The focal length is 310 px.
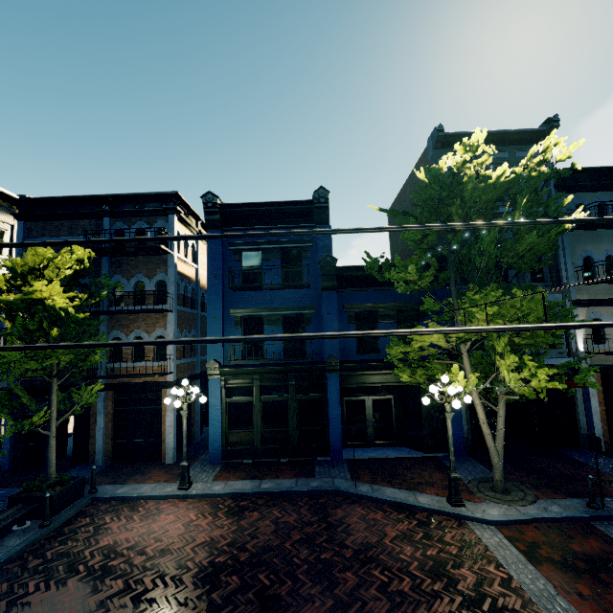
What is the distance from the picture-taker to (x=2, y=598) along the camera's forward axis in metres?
6.37

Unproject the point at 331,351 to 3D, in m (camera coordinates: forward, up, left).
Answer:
(13.10, -1.90, -1.08)

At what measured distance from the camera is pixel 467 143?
30.9ft

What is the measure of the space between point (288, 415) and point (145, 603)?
7489 millimetres

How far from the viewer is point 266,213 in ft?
44.8

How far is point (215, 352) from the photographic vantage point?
518 inches

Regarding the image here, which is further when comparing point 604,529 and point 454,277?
point 454,277

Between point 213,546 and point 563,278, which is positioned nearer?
point 213,546

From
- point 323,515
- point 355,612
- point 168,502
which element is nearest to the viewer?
point 355,612

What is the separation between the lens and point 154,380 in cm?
1345

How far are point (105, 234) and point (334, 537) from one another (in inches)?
587

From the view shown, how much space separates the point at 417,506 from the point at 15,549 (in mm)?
10592

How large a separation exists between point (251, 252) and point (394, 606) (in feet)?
40.3

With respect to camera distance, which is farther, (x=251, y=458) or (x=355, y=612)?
(x=251, y=458)

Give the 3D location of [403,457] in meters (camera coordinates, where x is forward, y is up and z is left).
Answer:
(12.62, -6.21, -4.00)

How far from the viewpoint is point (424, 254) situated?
37.0 ft

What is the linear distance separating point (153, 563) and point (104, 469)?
715cm

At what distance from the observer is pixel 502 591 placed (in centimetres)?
605

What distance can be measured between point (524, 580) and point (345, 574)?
3.64m

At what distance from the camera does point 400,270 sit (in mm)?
9781

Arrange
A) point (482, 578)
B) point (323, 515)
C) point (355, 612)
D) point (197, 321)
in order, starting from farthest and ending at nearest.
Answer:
point (197, 321)
point (323, 515)
point (482, 578)
point (355, 612)

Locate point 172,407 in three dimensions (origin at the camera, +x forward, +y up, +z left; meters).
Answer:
(13.16, -4.34, 5.74)

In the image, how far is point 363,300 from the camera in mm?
13570
